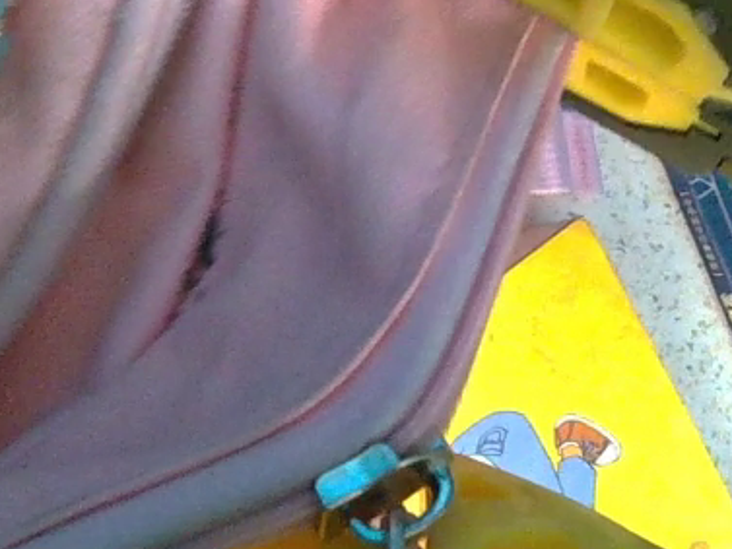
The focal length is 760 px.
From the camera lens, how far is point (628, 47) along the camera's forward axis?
85 millimetres

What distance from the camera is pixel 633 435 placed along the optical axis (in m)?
0.212

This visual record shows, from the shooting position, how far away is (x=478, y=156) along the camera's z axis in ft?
0.271

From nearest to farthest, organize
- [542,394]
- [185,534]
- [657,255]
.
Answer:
[185,534] → [542,394] → [657,255]

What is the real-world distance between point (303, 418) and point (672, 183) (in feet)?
0.695

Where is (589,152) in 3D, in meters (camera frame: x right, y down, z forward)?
(0.070, -0.038, 0.231)

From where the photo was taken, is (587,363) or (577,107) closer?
(577,107)

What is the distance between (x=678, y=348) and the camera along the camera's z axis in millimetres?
246

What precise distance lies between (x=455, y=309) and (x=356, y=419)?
1.5cm

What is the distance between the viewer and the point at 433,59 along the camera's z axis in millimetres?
90

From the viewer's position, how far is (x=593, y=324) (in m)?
0.206

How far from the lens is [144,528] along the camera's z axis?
0.209 feet

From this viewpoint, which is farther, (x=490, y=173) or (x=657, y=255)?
(x=657, y=255)

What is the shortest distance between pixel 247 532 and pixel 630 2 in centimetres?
6.5

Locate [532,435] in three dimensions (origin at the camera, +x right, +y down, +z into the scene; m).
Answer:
(0.044, 0.042, 0.200)

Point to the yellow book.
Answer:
[587, 377]

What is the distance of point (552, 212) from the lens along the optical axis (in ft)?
0.741

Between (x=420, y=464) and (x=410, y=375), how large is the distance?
1.1 cm
